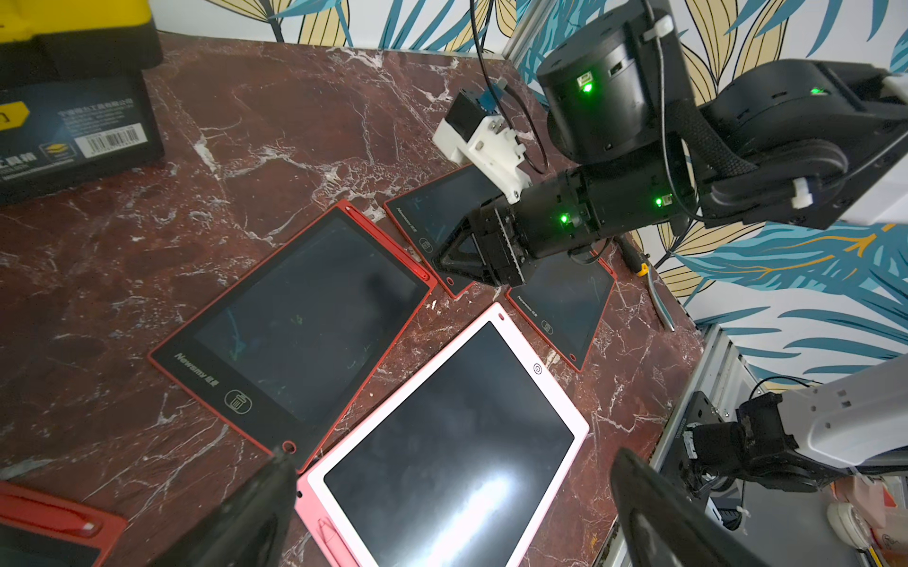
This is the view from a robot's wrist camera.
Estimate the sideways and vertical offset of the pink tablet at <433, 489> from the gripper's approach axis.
Move the gripper 0.7 inches left and 7.8 inches down.
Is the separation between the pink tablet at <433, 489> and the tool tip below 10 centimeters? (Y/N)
N.
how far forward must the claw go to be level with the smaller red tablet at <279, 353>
Close to 6.3 inches.
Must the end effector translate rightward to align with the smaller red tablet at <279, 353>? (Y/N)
N.
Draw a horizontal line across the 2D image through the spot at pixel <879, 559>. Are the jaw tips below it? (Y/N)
N.
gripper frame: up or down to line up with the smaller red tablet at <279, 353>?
Move down.
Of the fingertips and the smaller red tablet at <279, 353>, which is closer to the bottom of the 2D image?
The fingertips are closer to the bottom edge than the smaller red tablet at <279, 353>.
